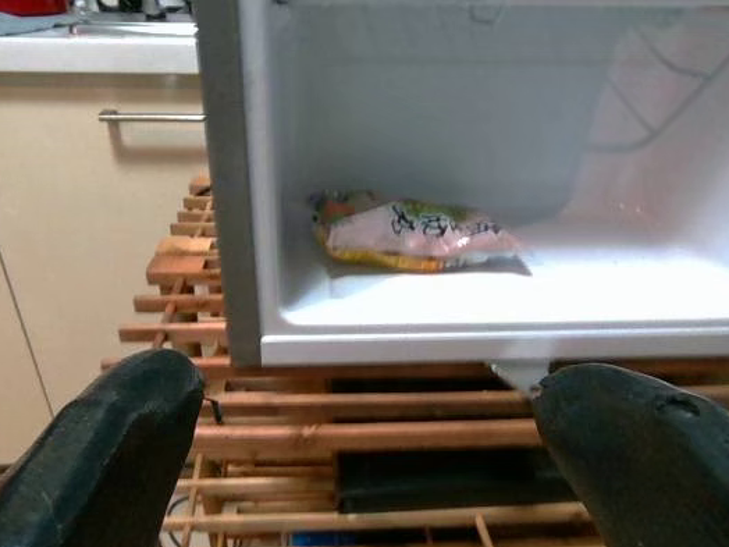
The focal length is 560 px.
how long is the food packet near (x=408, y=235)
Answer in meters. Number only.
0.164
